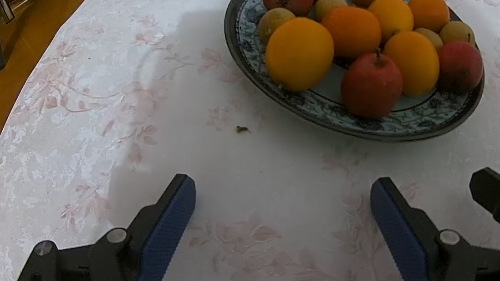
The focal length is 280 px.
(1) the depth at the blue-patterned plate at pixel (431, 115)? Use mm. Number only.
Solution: 137
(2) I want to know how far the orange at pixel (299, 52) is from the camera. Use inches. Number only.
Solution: 5.0
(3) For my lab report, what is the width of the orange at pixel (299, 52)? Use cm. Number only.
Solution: 3.2
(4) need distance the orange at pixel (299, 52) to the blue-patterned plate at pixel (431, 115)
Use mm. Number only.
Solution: 79
